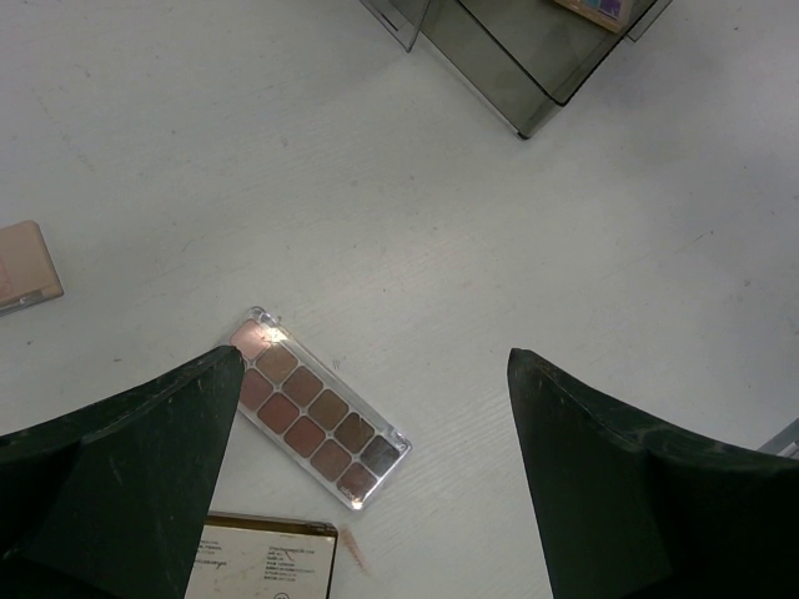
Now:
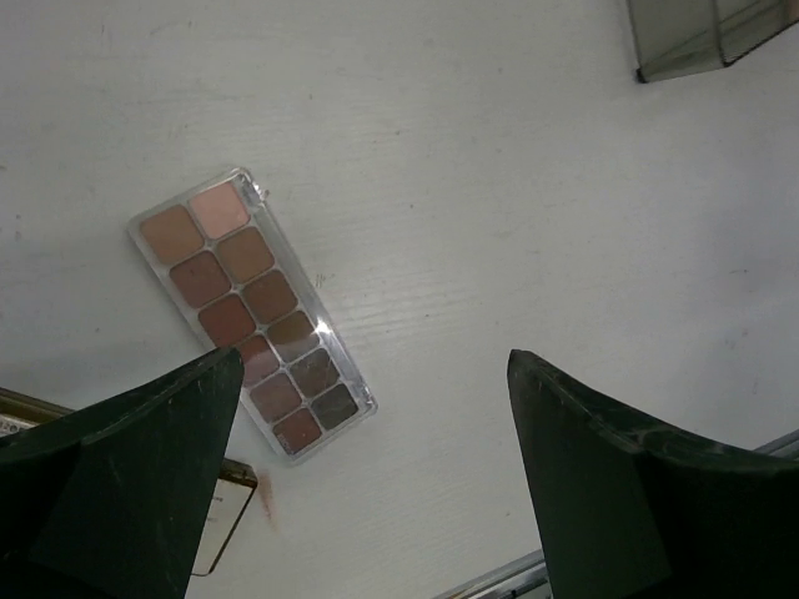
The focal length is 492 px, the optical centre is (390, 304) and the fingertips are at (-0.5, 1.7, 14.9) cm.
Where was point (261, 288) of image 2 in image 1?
[294, 381]
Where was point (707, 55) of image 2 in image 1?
[548, 103]
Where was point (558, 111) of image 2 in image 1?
[469, 184]
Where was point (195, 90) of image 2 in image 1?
[216, 272]
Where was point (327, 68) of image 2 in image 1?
[292, 226]
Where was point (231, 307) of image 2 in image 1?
[278, 402]
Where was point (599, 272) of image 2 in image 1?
[566, 282]
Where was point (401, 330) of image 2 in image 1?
[412, 380]
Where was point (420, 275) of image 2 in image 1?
[410, 335]
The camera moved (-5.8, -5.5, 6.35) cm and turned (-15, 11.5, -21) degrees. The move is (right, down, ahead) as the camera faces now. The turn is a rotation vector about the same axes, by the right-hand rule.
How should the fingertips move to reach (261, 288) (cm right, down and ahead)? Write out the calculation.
In image 1: (294, 381)
Lens distortion: small
Without the rotation = (294, 381) rotated by (15, -11.5, 21) degrees = (188, 193)
Disparity in y = 193 - 288 = -95 px
Pixels from centre = 193 - 304 = -111 px
Depth = (focal length · move down - pixels from centre · move ahead) / disparity = (492 · (-5.5) - (-111) · 6.35) / (-95) = (-2706 - (-704.85)) / (-95) = -2001.15 / (-95) = 21.1 cm
Right of the camera = (x - centre x) · depth / focal length = (261 - 390) · 21.1 / 492 = -5.5 cm
Down from the camera = (y - centre y) · depth / focal length = (288 - 304) · 21.1 / 492 = -0.7 cm
From the fingertips = (right, down, depth) - fingertips = (-5.5, -0.7, 21.1) - (-0.5, 1.7, 14.9) = (-5.0, -2.4, 6.2) cm
Between the fingers? no
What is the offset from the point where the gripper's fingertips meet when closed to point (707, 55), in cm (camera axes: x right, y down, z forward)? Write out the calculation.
In image 1: (548, 103)
Lens distortion: small
Without the rotation = (548, 103) rotated by (15, -11.5, 21) degrees = (549, 15)
Disparity in x = 549 - 707 = -158 px
Pixels from centre = 549 - 390 = 159 px
Depth = (focal length · move right - pixels from centre · move ahead) / disparity = (492 · (-5.8) - 159 · 6.35) / (-158) = (-2853.6 - 1009.65) / (-158) = -3863.25 / (-158) = 24.5 cm
Right of the camera ≈ 16.1 cm
Down from the camera ≈ -12.6 cm
From the fingertips = (right, down, depth) - fingertips = (16.1, -12.6, 24.5) - (-0.5, 1.7, 14.9) = (16.6, -14.3, 9.6) cm
Between the fingers? no
